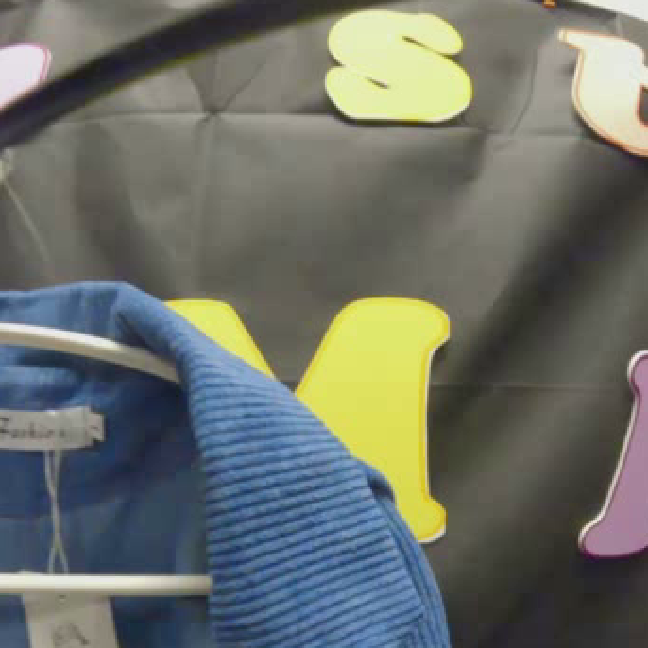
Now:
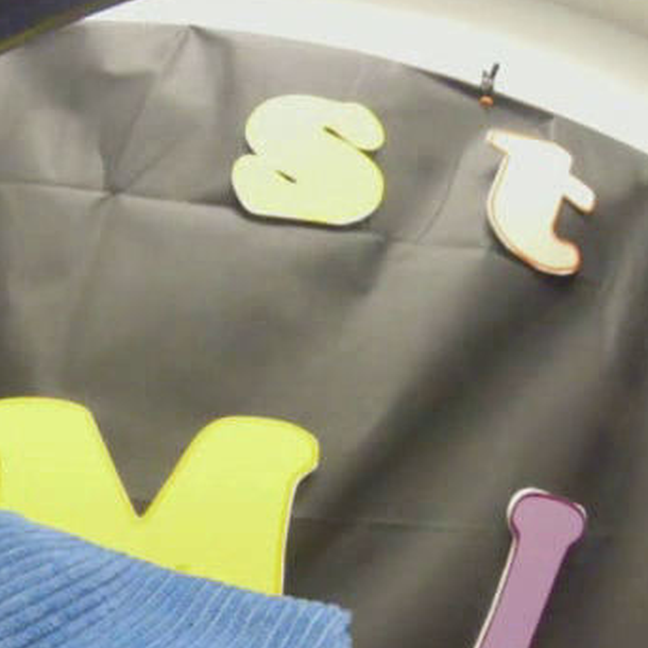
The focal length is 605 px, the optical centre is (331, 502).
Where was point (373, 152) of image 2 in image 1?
[454, 55]
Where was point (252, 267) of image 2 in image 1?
[359, 165]
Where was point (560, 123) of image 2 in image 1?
[624, 20]
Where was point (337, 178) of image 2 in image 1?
[425, 81]
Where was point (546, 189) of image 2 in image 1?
[625, 81]
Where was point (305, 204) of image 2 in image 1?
[399, 107]
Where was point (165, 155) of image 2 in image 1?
[255, 75]
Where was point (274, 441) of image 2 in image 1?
[407, 317]
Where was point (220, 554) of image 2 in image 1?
[368, 424]
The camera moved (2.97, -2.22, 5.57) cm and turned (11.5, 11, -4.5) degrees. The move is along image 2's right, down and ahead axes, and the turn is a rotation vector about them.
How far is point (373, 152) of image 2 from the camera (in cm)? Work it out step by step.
In image 1: (454, 55)
Lens distortion: too large to triangulate
Estimated depth ≈ 66.9 cm
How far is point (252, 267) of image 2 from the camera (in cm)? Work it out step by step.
In image 1: (359, 165)
Lens distortion: too large to triangulate
Estimated depth ≈ 60.4 cm
